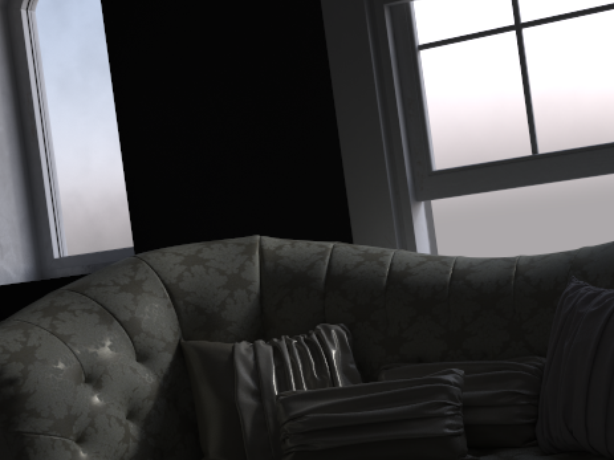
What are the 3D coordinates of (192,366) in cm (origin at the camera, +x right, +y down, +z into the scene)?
(-34, 41, 356)

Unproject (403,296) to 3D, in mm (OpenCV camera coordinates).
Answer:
(299, 205, 3617)

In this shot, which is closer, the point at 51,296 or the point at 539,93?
the point at 51,296

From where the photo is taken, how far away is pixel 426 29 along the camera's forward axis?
423cm

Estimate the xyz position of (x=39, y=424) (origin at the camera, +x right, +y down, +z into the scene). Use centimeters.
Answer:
(-70, 51, 316)

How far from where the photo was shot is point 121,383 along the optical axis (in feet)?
11.2

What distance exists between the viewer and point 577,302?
3.10 m

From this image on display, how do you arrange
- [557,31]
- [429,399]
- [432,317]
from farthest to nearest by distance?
[557,31] > [432,317] > [429,399]

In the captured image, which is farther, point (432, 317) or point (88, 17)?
point (88, 17)

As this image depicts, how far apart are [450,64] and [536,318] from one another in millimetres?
1184

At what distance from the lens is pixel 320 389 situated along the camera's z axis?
328 cm

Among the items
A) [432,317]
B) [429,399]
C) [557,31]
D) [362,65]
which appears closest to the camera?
[429,399]

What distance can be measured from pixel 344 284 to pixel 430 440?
765 mm

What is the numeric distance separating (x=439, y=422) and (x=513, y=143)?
1319mm

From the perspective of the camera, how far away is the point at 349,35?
4.27 meters

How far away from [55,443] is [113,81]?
7.25 ft

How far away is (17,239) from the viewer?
18.4 feet

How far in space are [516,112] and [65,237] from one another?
2.51 metres

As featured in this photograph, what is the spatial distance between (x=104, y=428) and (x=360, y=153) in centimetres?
148

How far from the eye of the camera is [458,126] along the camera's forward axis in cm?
418

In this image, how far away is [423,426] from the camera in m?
3.10

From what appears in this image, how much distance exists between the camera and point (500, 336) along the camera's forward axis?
3419 mm

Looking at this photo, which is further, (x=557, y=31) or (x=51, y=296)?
(x=557, y=31)
